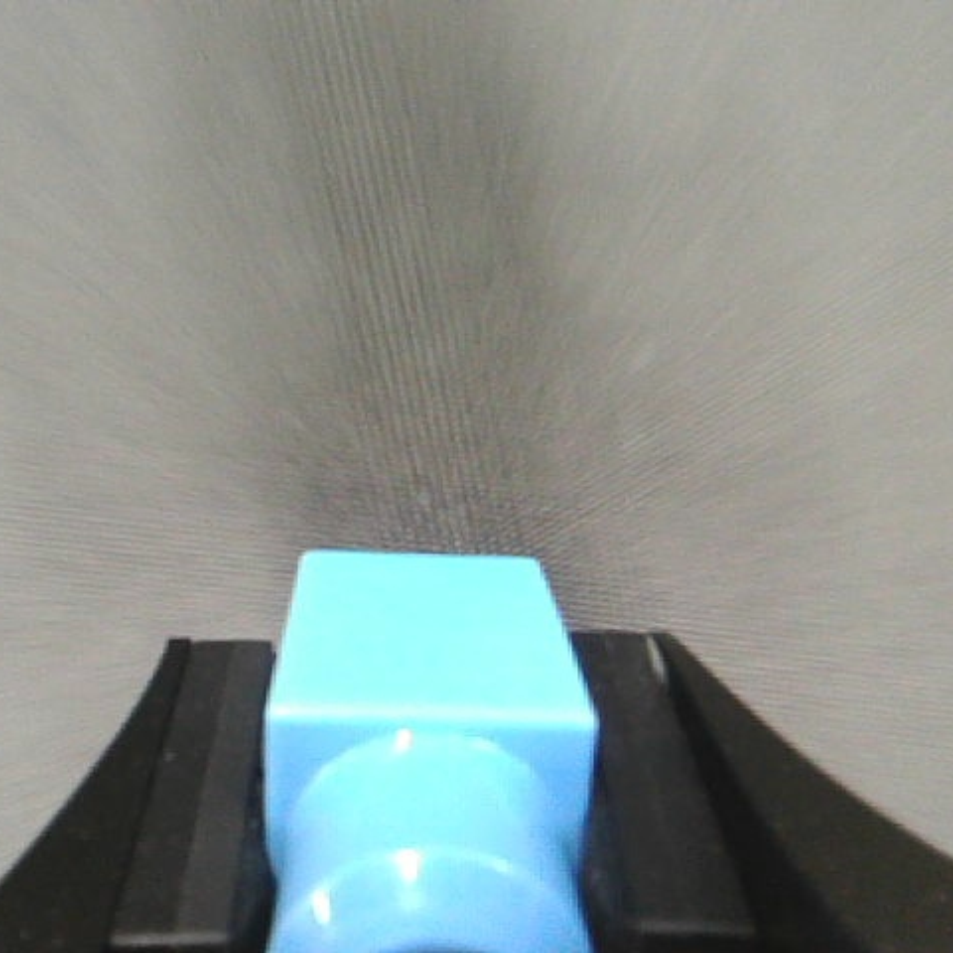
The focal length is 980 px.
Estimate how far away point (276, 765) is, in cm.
8.4
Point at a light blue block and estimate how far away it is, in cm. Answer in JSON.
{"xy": [431, 723], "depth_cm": 8.4}
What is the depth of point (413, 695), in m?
0.086
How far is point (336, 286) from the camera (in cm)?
19.9
